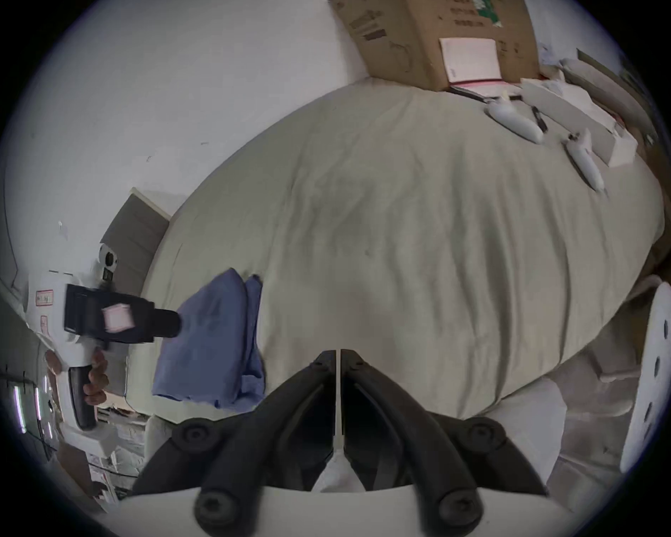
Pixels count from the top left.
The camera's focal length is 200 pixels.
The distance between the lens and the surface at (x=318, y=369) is 8 cm.
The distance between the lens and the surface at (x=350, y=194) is 27 cm.
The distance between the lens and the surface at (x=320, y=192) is 30 cm.
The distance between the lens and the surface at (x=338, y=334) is 19 cm.
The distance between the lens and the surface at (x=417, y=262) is 18 cm.
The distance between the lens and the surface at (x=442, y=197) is 20 cm.
